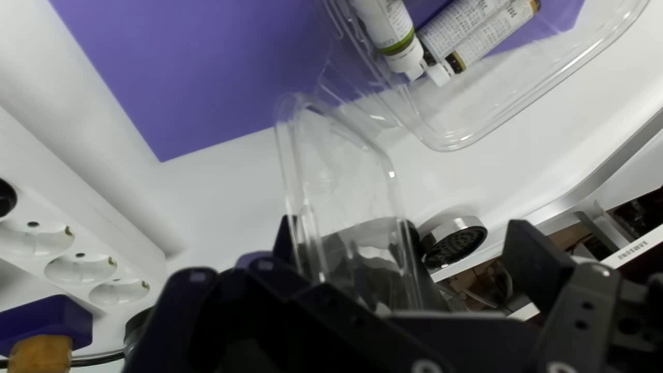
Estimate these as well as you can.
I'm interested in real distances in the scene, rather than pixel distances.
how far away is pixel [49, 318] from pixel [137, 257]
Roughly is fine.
It's about 0.12 meters.
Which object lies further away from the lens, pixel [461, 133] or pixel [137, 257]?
I think pixel [461, 133].
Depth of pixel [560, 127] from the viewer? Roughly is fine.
It's roughly 0.42 meters from the lens.
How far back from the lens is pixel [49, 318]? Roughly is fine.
Depth: 0.32 meters.
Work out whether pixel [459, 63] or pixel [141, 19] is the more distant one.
It's pixel [459, 63].
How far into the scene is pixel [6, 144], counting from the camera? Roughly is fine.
Approximately 0.19 meters.
